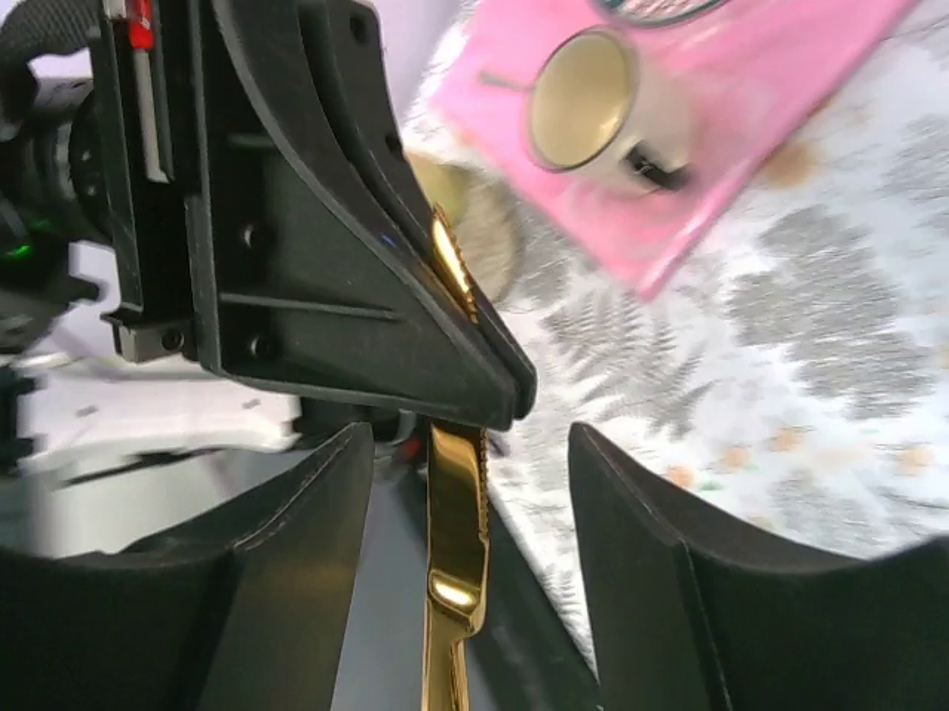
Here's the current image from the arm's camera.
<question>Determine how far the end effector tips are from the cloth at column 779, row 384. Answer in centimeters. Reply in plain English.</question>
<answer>Distance from the claw tips to the cloth at column 779, row 384 is estimated at 27.0 cm.</answer>
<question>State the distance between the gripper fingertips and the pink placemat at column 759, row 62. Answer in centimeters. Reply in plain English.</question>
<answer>The distance separating the pink placemat at column 759, row 62 from the fingertips is 32.9 cm.</answer>
